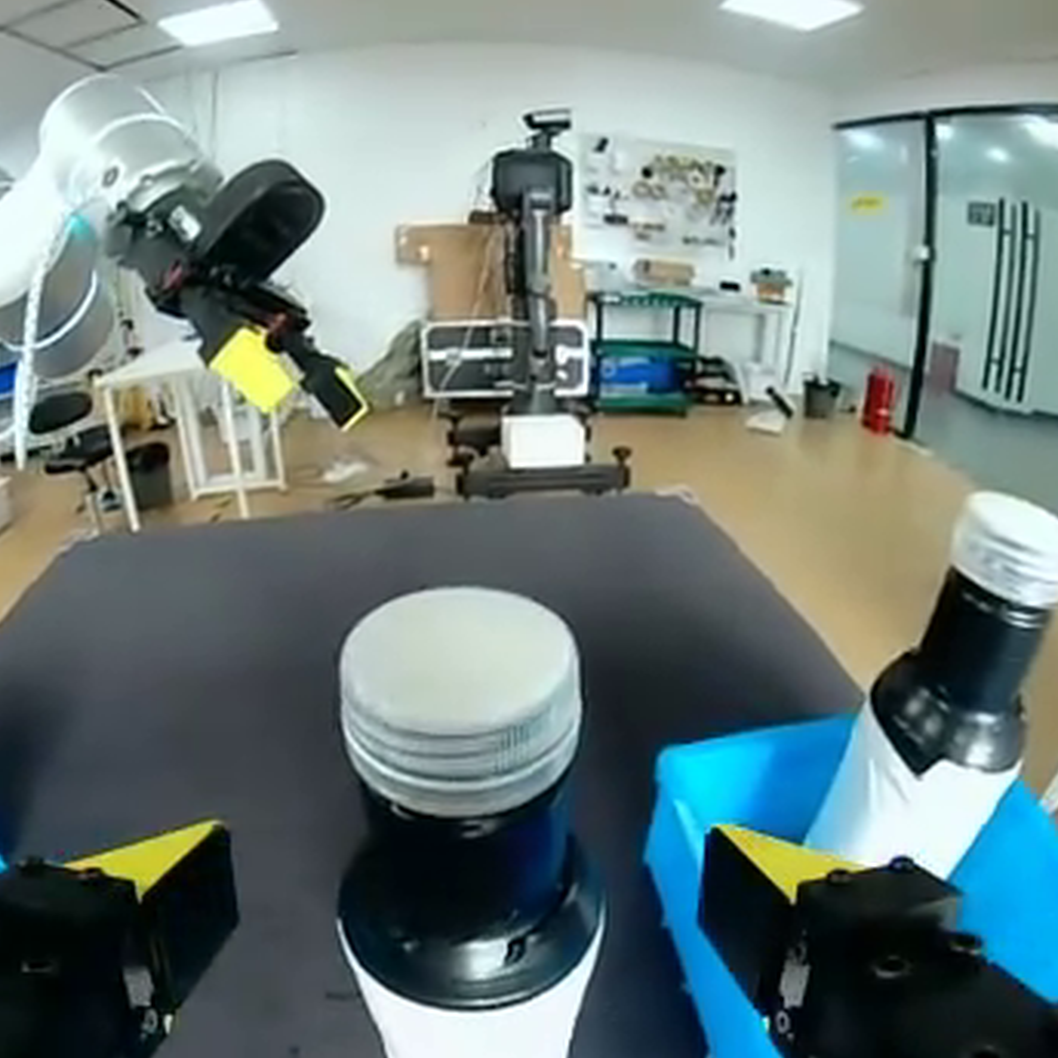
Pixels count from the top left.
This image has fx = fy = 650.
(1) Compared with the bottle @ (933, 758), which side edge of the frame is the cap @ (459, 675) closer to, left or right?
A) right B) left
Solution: B)
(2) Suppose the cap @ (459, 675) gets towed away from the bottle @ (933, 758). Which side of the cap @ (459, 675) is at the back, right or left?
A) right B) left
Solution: A)
